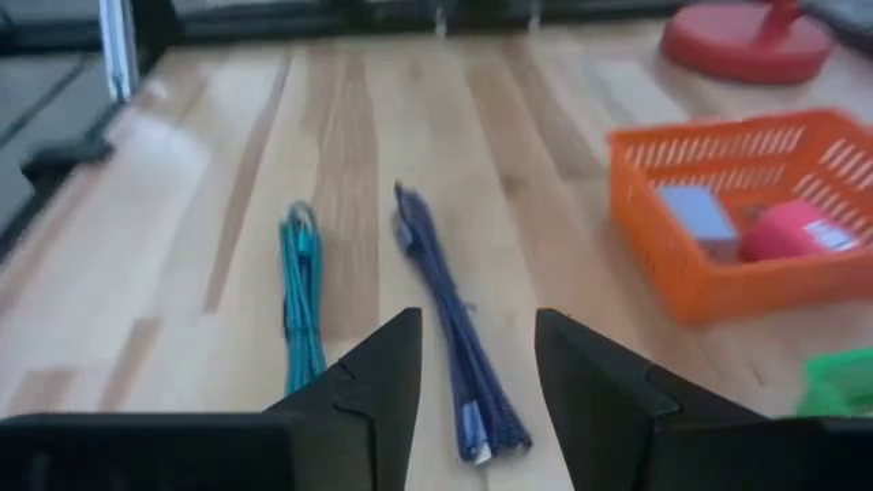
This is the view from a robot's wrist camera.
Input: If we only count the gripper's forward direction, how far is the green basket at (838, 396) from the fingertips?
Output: For the fingertips to be even with the green basket at (838, 396), the arm must advance 2.3 cm.
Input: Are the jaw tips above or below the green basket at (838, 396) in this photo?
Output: The jaw tips appear above the green basket at (838, 396) in the photo.
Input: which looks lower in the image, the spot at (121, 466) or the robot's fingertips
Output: In the image, the spot at (121, 466) appears lower than the robot's fingertips.
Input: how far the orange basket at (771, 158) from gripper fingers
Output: The straight-line distance between the gripper tips and the orange basket at (771, 158) is 28.3 cm.
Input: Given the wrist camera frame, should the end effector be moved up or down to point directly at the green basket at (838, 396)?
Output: Seen from the hand camera, aiming at the green basket at (838, 396) calls for a shift down.
